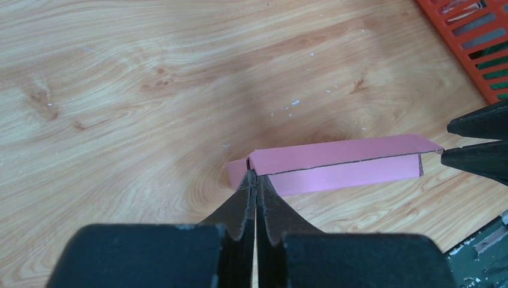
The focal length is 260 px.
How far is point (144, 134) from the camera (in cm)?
21.5
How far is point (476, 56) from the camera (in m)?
0.283
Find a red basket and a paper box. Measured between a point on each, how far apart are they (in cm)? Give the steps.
Red basket: at (469, 21), depth ≈ 26.0 cm
Paper box: at (309, 168), depth ≈ 14.2 cm
Difference across the image ≈ 23.3 cm
Depth difference = 26.0 − 14.2 = 11.8 cm
Distance = √(difference across the image² + depth difference²) = √(23.3² + 11.8²) = 26.1 cm
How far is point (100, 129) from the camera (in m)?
0.207
